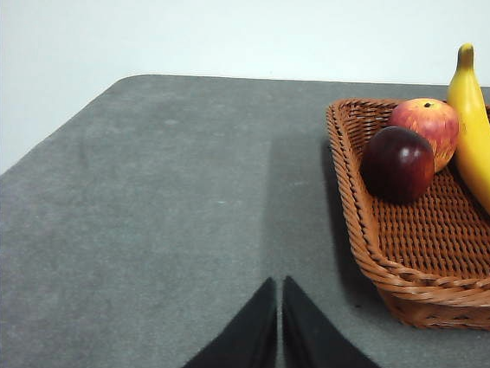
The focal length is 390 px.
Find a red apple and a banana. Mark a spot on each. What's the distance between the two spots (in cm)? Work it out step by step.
Red apple: pixel (427, 126), depth ≈ 36.3 cm
Banana: pixel (486, 151), depth ≈ 36.1 cm
Difference in the image plane ≈ 5.8 cm
Depth difference = 36.3 - 36.1 = 0.2 cm
Distance = √(difference in the image plane² + depth difference²) = √(5.8² + 0.2²) = 5.8 cm
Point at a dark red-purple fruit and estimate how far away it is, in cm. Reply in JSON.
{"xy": [399, 163], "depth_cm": 32.7}
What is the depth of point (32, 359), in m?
0.224
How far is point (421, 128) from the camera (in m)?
0.363
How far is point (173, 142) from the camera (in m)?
0.464
